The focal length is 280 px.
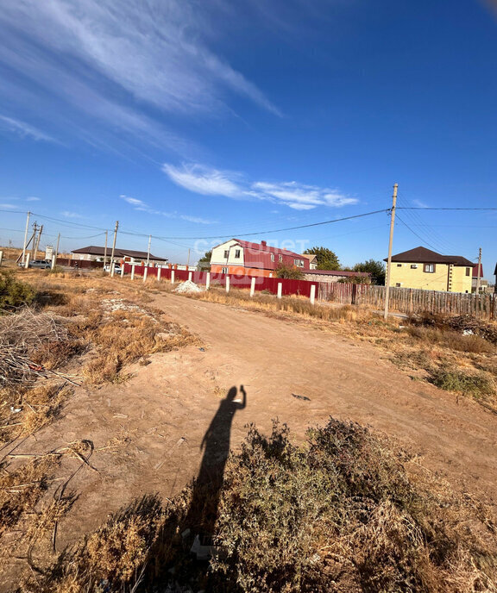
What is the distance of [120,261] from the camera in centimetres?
6222

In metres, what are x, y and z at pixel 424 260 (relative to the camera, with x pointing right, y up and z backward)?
(22.99, 4.67, -36.28)

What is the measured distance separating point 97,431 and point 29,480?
3.04 feet

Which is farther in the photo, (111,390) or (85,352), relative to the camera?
(85,352)

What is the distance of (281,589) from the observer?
1.73m

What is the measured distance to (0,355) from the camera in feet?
15.5

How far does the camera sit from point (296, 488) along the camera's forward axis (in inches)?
97.2

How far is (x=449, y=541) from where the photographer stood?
2.07m

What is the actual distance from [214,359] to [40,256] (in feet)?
246

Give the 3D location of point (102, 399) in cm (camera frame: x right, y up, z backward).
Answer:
(-225, -159, -429)

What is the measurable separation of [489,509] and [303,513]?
1675 millimetres

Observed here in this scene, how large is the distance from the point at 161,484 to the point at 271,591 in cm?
134

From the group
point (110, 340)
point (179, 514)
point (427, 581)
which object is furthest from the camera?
point (110, 340)

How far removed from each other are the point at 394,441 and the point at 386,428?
0.33 m

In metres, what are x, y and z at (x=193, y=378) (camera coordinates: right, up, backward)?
(-1.06, -1.59, -5.37)

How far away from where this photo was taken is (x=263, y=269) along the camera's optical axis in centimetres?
4384

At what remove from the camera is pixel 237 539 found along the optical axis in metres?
2.09

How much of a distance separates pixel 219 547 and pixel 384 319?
44.8 feet

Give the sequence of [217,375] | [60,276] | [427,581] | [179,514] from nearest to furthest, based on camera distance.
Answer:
[427,581], [179,514], [217,375], [60,276]

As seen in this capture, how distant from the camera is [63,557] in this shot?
6.19 feet

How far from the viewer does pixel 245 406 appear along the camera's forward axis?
174 inches

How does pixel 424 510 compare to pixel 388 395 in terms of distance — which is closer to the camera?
pixel 424 510

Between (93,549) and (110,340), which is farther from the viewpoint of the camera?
(110,340)
